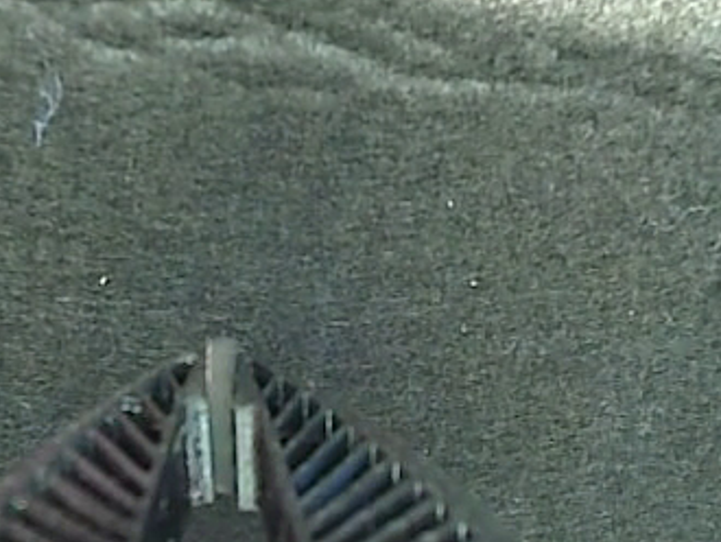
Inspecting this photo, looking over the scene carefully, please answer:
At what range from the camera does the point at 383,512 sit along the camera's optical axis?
0.328 feet

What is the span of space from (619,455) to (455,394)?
3.5cm

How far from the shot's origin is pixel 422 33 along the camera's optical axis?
14.3 cm

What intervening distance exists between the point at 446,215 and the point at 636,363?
46 millimetres

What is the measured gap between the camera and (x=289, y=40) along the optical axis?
0.14 meters

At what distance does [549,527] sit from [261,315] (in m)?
0.07

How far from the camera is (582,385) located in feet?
0.58

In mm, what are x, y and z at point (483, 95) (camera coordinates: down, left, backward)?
(-26, -18, -148)

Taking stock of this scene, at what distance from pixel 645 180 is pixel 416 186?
0.04 meters

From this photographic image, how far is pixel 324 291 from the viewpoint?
16.4 cm

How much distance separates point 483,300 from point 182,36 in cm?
6.6

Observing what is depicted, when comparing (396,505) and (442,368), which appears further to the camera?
(442,368)

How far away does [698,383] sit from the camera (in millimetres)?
179

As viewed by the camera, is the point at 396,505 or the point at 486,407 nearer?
the point at 396,505

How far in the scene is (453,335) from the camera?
17.0 centimetres

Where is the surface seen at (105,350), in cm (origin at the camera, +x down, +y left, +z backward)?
(1.3, 4.3, -16.7)

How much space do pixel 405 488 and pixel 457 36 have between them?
0.230ft

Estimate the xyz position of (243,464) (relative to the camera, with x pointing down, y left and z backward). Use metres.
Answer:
(0.024, 0.014, -0.123)

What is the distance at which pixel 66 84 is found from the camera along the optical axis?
0.14m

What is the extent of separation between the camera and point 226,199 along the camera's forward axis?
154 mm

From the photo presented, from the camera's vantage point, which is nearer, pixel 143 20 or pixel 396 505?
pixel 396 505
